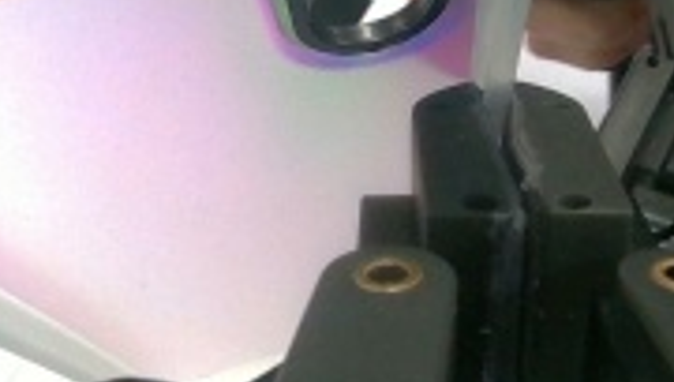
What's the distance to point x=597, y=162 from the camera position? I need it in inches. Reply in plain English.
Roughly 3.7 inches from the viewpoint.
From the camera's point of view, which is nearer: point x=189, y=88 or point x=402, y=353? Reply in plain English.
Point x=402, y=353 is in front.
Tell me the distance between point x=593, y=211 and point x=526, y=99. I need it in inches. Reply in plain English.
Roughly 1.3 inches in a straight line.
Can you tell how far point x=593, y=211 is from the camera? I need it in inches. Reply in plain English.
Point x=593, y=211 sits about 3.2 inches away.
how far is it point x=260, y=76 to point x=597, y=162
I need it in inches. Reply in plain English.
Just about 2.3 inches.
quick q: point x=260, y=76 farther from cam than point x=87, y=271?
Nope
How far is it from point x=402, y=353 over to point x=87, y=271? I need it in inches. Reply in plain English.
Best guess: 4.6 inches.
